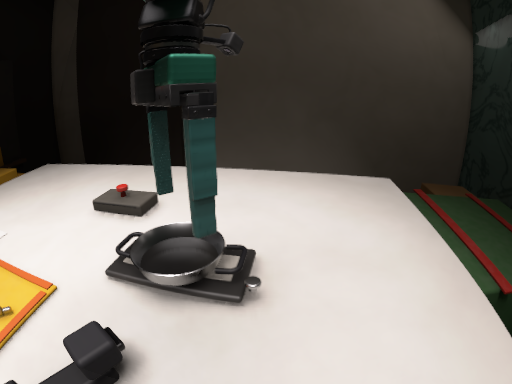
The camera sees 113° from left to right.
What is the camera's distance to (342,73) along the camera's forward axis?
1.63 meters

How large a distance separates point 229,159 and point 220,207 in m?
1.33

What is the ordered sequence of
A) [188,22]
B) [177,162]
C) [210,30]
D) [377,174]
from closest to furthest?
[188,22] < [210,30] < [377,174] < [177,162]

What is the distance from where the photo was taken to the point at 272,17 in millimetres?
1553

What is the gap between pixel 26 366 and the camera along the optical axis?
0.20 m

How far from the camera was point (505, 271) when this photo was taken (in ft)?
1.79

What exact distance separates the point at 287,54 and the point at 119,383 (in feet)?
6.21

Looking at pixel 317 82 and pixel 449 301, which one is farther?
pixel 317 82

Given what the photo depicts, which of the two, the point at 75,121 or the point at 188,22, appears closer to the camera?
the point at 188,22

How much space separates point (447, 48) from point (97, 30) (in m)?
2.86

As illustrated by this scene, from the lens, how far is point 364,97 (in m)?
1.66

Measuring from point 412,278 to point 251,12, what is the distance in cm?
187.5

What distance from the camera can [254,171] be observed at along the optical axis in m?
1.01

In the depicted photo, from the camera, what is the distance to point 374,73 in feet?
5.20

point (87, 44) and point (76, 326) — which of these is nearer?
point (76, 326)

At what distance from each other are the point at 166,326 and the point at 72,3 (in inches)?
116.75

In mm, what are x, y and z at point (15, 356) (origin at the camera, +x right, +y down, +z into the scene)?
(-348, 238, 205)

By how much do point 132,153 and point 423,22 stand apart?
2560 millimetres

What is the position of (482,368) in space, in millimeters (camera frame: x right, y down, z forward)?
(312, 243, 200)

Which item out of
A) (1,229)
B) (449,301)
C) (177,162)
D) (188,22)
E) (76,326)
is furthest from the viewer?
(177,162)

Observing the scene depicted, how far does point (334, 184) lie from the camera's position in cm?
88.0

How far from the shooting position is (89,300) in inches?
13.71

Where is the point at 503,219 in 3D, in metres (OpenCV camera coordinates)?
(1.190, 0.132, 0.846)
